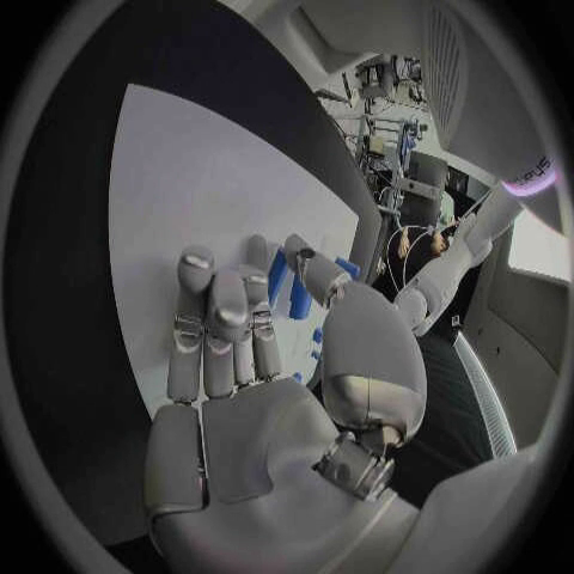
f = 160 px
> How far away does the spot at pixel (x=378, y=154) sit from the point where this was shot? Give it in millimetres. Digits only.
971
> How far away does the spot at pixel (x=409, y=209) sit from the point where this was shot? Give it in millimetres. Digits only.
935
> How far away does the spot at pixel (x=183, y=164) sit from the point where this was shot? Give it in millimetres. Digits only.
72
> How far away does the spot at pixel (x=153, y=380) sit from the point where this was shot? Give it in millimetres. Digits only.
91
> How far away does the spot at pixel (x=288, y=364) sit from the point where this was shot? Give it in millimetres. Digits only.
269
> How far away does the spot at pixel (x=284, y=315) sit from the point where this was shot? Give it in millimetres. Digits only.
201
